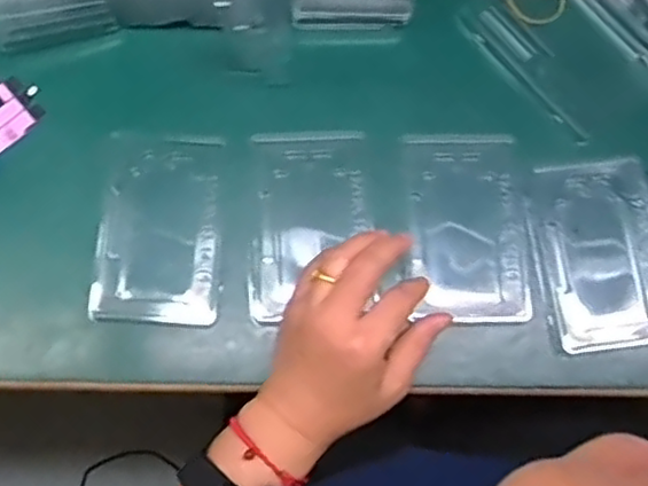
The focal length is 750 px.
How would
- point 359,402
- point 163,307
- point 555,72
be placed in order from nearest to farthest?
point 359,402
point 163,307
point 555,72

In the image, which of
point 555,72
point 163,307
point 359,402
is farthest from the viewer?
point 555,72

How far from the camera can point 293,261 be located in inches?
20.18

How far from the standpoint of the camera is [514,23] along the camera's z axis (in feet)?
1.841

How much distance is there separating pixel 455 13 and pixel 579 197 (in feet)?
0.534

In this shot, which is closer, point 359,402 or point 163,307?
point 359,402

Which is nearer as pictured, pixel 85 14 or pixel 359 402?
pixel 359 402

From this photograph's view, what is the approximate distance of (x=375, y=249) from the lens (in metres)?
0.458

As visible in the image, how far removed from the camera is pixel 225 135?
0.527 meters

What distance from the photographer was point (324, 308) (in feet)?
1.463

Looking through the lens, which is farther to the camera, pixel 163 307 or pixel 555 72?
pixel 555 72

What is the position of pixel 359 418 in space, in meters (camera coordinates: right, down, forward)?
(0.021, 0.106, 0.453)

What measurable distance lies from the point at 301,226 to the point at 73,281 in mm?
162

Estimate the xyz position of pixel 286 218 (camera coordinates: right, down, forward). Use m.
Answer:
(-0.026, -0.017, 0.521)

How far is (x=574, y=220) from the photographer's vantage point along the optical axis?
1.749 ft

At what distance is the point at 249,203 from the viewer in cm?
52.0

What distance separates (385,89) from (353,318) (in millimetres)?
185

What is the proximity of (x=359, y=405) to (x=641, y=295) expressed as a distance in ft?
0.710

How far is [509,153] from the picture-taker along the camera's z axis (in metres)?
0.538

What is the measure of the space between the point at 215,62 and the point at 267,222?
4.84 inches

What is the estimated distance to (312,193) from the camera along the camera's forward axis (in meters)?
0.524

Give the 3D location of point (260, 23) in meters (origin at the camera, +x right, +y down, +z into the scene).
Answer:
(-0.046, -0.161, 0.551)

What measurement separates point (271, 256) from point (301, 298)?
2.41 inches
